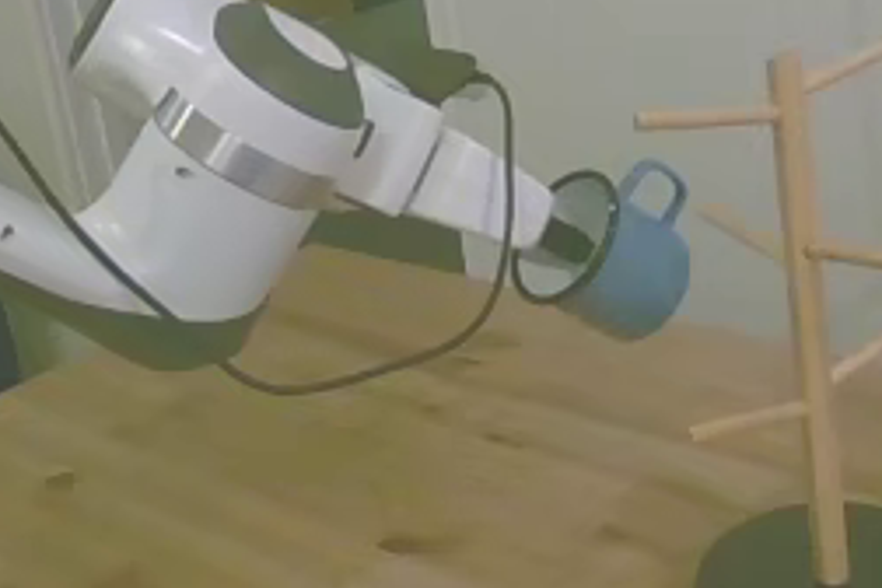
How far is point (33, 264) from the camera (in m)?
0.610
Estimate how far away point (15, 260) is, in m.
0.604
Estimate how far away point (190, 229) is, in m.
0.647
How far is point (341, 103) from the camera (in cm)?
66.2
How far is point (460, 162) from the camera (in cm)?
74.2
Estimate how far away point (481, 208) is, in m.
0.745
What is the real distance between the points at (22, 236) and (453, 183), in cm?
22.7
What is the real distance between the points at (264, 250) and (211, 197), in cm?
3.9
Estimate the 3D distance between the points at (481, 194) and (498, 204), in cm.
1.2
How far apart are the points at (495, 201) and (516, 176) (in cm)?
1.8
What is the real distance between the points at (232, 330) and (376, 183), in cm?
11.0
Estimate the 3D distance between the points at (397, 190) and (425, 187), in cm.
1.8
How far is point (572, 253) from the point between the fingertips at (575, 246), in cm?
1.2
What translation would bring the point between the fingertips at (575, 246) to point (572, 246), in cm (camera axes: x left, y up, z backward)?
0.3, 0.1, 1.3
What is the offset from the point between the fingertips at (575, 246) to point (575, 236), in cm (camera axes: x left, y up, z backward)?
0.0, 0.8, 1.2
